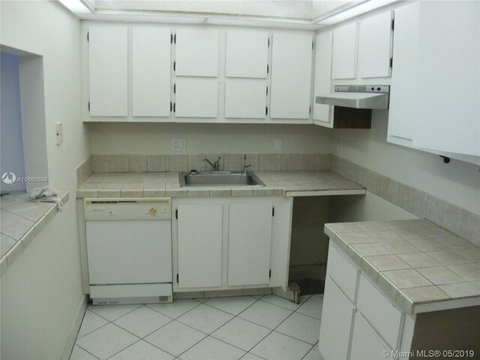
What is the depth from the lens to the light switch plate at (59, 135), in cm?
239.7
